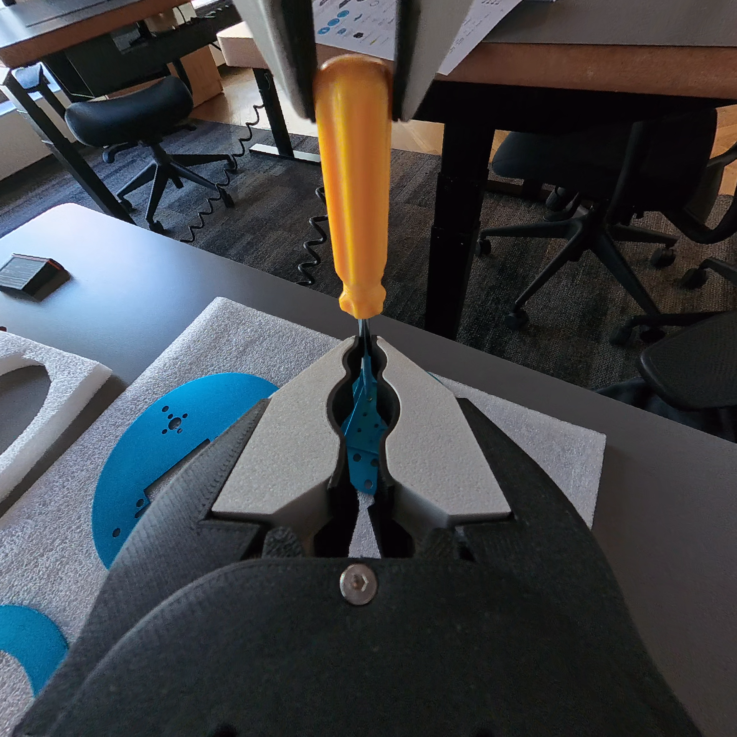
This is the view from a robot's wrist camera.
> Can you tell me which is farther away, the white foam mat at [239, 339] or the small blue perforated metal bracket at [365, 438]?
The white foam mat.
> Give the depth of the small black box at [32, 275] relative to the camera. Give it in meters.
0.290 meters.
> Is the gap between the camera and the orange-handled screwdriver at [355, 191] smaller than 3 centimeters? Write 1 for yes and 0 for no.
0
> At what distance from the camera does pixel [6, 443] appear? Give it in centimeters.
It's roughly 20.6 centimeters from the lens.
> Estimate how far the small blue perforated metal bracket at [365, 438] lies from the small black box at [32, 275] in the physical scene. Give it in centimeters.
35.8 centimeters or so.
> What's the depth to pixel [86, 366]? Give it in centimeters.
Estimated at 21.5 centimeters.
